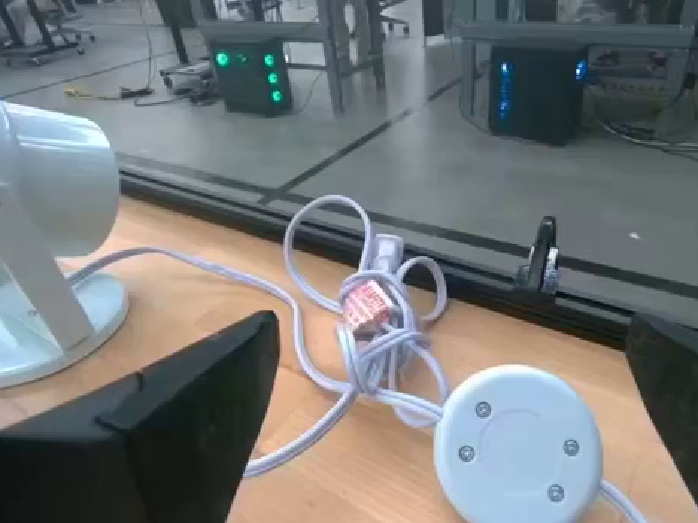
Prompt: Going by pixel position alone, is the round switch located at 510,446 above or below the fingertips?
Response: below

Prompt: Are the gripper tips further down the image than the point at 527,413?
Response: no

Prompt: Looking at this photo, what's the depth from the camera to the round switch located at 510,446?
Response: 203 mm

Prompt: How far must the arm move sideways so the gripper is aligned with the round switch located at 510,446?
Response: right: 33 mm

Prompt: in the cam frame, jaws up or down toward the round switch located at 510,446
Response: down

